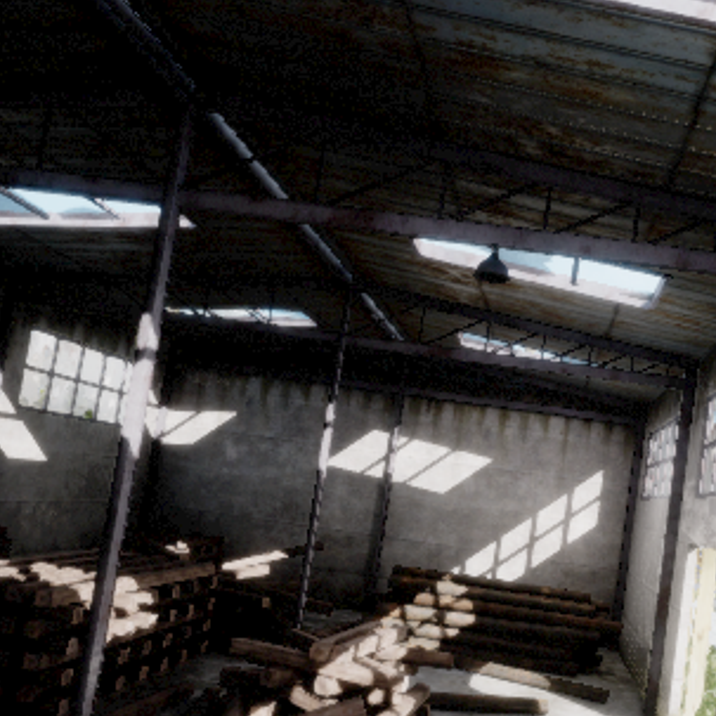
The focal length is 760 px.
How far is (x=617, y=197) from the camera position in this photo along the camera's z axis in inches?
347

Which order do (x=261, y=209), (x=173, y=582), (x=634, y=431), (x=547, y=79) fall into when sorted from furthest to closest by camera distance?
(x=634, y=431), (x=173, y=582), (x=261, y=209), (x=547, y=79)

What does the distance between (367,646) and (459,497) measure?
13.4 meters

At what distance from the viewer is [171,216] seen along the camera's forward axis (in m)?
10.0

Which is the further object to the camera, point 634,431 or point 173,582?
point 634,431

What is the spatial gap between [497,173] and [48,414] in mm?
16069

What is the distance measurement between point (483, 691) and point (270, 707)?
697cm

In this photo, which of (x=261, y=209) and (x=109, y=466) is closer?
(x=261, y=209)

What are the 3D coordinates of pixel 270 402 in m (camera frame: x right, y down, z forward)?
(-2.71, 1.61, 26.25)

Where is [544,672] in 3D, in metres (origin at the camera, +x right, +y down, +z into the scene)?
(4.74, 8.04, 18.07)

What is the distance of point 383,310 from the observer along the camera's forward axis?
20459 millimetres

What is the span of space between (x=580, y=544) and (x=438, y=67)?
60.8 feet

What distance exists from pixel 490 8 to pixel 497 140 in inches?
93.1

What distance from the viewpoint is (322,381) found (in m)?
25.8

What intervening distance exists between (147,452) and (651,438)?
1632 centimetres

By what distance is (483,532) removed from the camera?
77.9ft

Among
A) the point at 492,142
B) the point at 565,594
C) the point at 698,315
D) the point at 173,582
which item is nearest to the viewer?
the point at 492,142

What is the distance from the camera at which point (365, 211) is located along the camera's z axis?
9497 millimetres

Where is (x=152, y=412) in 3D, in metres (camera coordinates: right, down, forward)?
(-6.46, 1.93, 26.56)

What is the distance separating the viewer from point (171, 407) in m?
27.0

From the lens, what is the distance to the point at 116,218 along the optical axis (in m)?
15.7

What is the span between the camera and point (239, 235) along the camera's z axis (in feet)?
51.6

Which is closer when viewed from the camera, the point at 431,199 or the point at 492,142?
the point at 492,142
